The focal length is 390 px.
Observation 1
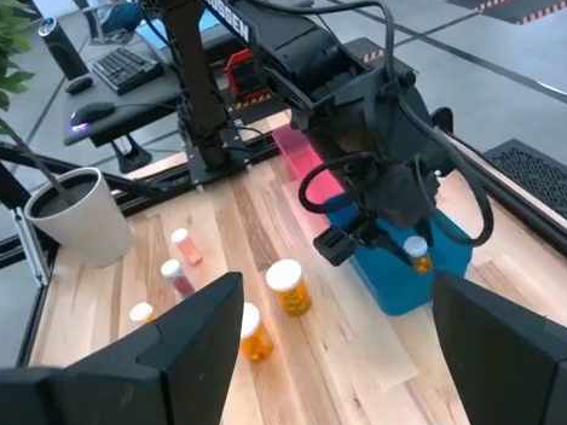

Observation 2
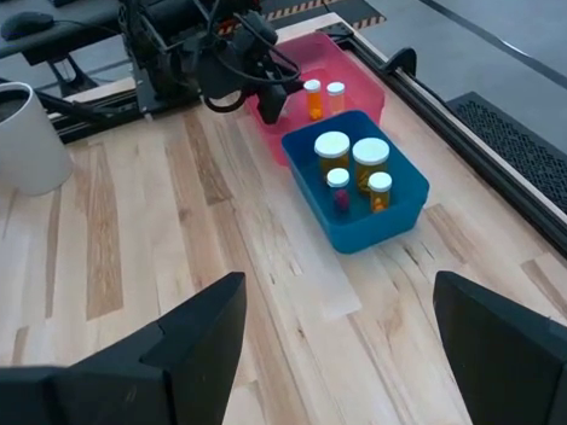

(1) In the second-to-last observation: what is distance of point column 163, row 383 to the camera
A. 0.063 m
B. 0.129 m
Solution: A.
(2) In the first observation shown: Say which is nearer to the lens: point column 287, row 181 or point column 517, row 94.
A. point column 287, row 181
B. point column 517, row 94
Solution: A.
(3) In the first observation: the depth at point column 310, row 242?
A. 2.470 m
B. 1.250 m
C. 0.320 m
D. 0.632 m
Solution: D.
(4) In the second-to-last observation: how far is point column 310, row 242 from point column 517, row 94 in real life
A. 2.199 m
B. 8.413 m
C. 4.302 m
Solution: A.
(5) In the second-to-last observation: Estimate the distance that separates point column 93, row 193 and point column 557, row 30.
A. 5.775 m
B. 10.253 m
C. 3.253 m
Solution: C.
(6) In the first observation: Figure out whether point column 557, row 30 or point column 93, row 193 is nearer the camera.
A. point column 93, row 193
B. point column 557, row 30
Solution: A.
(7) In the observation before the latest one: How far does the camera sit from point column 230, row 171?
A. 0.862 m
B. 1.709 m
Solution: A.
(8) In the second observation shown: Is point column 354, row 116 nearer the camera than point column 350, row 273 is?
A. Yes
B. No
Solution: B.
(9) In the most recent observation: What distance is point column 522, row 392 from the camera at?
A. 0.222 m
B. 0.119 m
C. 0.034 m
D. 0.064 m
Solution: D.
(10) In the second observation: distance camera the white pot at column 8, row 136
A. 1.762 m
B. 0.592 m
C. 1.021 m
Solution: B.
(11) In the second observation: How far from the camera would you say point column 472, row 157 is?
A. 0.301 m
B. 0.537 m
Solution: B.
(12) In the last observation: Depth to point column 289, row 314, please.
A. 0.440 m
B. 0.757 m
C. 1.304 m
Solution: A.
